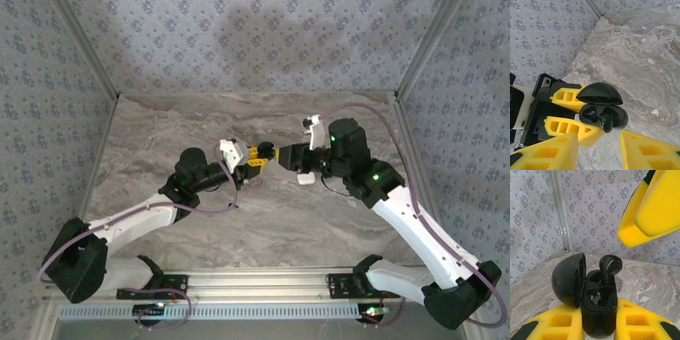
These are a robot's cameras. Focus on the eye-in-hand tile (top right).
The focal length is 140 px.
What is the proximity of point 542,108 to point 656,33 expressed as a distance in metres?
0.494

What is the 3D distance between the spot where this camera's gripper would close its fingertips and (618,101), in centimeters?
3.9

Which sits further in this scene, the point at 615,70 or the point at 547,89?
the point at 615,70

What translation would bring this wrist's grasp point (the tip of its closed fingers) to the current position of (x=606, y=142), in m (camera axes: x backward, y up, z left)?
(-0.334, -0.144, -0.032)

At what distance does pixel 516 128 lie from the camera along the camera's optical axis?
6.37 inches

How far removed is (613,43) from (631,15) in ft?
0.531

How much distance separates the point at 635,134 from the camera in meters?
0.082

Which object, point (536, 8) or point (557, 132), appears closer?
point (557, 132)

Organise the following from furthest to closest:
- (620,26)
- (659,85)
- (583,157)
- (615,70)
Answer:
(620,26)
(615,70)
(583,157)
(659,85)

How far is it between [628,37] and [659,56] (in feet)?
0.616

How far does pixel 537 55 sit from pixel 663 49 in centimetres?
57.1

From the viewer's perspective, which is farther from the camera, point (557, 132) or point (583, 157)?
point (583, 157)

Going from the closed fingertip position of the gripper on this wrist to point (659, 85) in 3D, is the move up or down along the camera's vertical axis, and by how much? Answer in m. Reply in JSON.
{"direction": "up", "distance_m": 0.033}

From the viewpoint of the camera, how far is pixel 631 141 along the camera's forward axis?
73mm

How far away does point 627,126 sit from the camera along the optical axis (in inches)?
16.05

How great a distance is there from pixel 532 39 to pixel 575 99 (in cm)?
62.7

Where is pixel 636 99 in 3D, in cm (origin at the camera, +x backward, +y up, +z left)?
(-43.1, -4.6, -13.2)

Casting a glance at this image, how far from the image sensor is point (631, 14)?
0.652 meters

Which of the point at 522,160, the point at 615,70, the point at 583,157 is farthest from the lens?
the point at 615,70

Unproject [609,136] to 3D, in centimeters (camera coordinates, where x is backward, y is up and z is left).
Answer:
(-43.0, -16.1, -4.6)

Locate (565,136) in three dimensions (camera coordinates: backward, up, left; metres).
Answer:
(-0.083, -0.031, 0.018)

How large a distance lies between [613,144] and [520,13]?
65.3cm

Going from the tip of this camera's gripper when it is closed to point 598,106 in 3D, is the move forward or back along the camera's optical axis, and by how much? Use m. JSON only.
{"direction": "forward", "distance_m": 0.041}

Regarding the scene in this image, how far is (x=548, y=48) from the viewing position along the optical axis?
28.50 inches

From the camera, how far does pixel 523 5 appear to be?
609 millimetres

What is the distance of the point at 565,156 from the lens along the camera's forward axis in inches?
2.49

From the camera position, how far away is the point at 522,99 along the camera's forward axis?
151 mm
